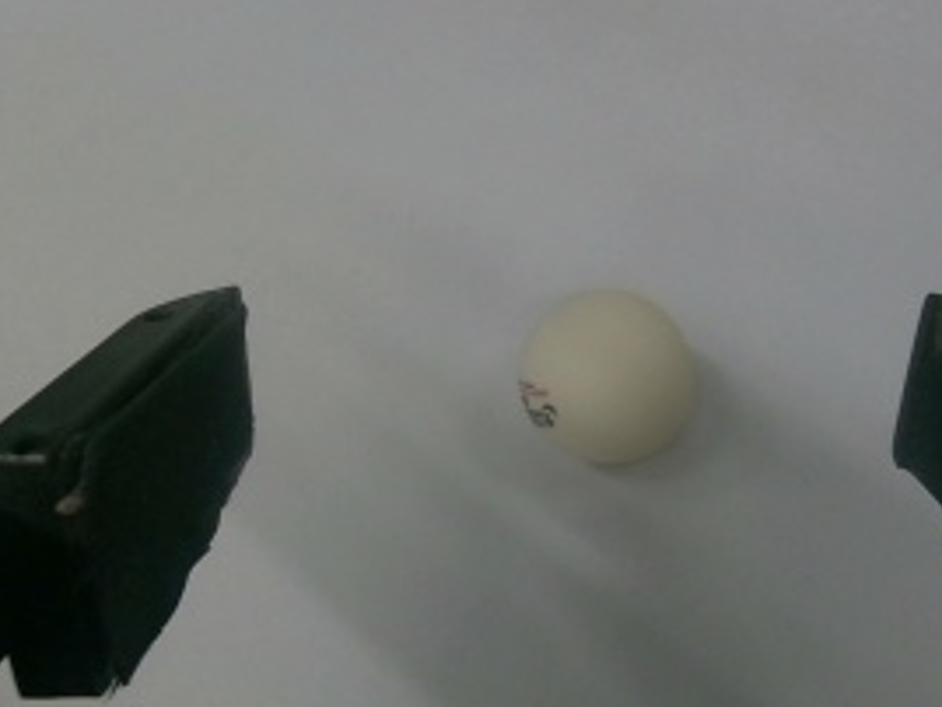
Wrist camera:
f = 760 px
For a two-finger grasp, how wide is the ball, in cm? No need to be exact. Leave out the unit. 4
